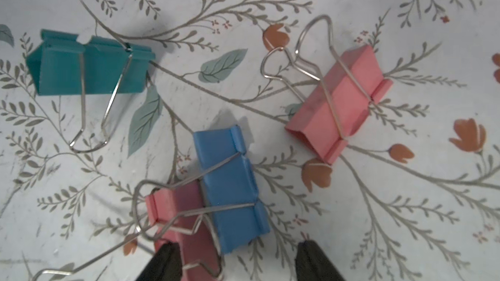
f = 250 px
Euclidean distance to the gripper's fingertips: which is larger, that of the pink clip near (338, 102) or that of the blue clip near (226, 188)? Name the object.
The pink clip.

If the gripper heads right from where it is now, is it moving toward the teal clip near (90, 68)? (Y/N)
N.

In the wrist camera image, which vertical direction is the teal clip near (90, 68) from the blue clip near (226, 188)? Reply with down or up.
Up.

